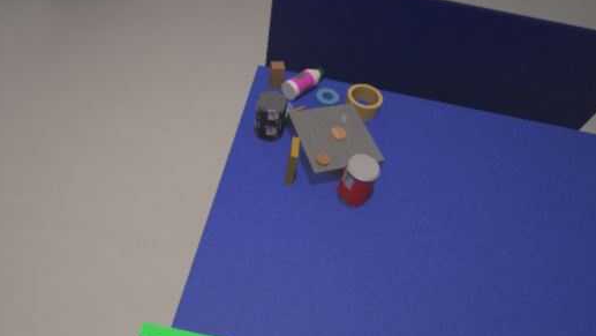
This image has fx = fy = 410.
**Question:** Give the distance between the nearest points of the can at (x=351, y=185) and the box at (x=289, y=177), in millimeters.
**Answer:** 107 mm.

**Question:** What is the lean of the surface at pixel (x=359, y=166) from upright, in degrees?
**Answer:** 90 degrees.

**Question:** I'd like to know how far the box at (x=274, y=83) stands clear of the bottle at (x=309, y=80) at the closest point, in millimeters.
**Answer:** 10 mm.

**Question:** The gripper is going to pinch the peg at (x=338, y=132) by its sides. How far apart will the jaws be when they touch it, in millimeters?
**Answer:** 39 mm.

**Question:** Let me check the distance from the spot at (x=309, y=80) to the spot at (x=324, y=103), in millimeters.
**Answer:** 78 mm.

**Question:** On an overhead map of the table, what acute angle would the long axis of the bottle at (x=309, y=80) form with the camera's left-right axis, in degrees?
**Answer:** 46 degrees.

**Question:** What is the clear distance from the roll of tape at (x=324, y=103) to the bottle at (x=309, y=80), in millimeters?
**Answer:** 18 mm.

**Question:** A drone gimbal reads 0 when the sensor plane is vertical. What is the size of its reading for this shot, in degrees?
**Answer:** 51 degrees.

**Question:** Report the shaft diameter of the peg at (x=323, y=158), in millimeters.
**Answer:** 32 mm.

